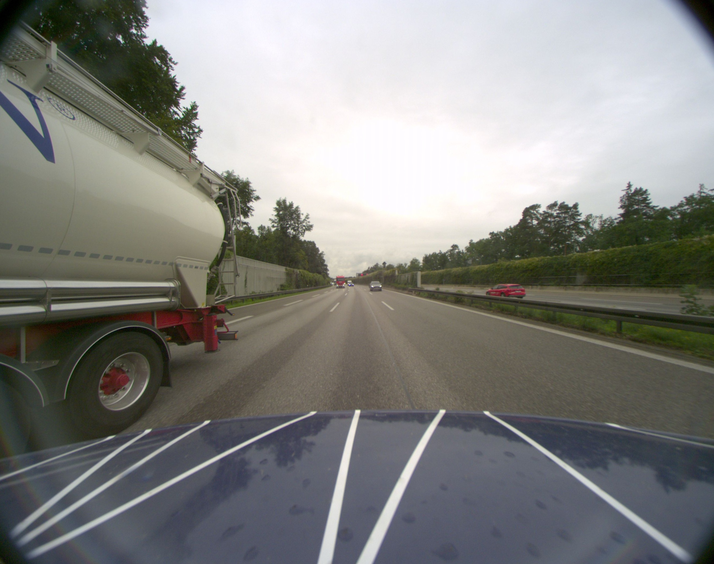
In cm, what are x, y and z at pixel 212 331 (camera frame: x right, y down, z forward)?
(-268, 87, 461)

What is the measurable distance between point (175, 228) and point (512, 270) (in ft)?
165

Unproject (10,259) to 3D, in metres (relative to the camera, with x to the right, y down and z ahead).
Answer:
(-2.71, -0.20, 1.95)

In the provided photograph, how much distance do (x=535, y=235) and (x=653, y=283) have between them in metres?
51.1

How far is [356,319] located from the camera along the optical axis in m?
11.3

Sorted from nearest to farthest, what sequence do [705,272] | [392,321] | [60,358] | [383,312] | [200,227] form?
[60,358] < [200,227] < [392,321] < [383,312] < [705,272]

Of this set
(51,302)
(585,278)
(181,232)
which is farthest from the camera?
(585,278)

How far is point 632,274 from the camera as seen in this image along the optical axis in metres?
25.1

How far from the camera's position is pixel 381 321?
10561mm

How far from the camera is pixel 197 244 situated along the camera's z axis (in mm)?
4039

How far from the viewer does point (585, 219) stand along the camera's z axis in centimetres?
7571

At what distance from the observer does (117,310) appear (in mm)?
2751

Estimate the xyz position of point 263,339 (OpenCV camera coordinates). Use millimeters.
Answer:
(-2929, 1695, 7725)

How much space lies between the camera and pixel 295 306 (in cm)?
1816

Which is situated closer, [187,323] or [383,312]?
[187,323]

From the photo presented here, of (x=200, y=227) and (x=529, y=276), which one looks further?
(x=529, y=276)

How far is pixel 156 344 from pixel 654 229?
213ft

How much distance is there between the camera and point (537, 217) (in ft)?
222

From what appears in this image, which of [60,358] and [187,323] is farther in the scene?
[187,323]

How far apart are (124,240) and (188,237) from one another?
3.38ft

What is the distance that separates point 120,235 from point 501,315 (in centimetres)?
1219

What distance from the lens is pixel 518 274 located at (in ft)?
138

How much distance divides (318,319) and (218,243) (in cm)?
746
